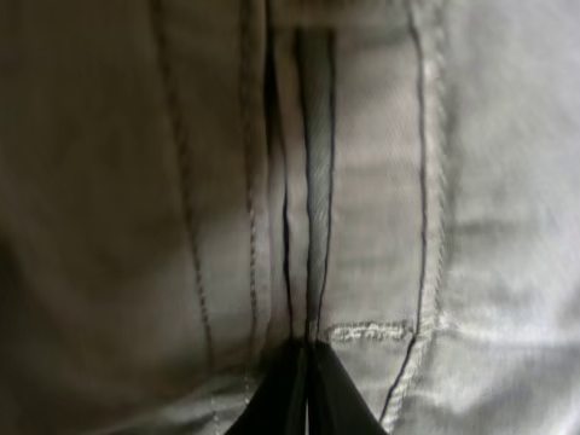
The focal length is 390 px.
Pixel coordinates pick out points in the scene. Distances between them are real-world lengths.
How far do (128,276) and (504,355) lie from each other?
11.9 cm

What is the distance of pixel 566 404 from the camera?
14.2 cm

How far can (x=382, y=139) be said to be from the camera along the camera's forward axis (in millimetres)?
92

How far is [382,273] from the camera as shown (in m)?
0.103

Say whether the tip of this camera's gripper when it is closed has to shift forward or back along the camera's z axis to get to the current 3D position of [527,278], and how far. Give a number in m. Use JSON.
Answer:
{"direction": "forward", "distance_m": 0.018}

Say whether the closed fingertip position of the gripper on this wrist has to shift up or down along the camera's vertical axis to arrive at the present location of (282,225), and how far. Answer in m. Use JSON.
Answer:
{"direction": "up", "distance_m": 0.032}

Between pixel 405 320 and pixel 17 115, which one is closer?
pixel 17 115

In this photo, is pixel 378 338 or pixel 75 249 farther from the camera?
pixel 378 338

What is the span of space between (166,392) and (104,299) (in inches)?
1.18

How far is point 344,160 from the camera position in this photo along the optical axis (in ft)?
0.303

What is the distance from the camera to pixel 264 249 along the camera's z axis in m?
0.097

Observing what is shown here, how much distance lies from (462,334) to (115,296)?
9.7 centimetres

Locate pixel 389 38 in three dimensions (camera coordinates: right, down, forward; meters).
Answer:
(0.022, -0.040, 0.085)

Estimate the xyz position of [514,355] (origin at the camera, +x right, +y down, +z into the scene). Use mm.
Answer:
(76, 47, 129)

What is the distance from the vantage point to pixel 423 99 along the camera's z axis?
9.1 cm

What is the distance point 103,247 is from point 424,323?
8.6 centimetres

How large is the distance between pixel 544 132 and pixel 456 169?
1.10 inches

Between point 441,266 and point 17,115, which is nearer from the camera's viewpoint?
point 17,115

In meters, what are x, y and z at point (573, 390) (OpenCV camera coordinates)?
(0.107, 0.065, 0.141)

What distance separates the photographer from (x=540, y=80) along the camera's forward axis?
0.314 ft

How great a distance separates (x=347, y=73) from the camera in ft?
0.284

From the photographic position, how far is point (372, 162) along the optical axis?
0.094 metres

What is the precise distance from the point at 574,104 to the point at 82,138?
0.120 m

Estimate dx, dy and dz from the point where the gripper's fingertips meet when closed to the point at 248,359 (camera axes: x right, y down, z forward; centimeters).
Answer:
(-1.5, 0.4, 1.1)

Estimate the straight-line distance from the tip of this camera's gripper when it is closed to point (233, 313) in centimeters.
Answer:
2.1
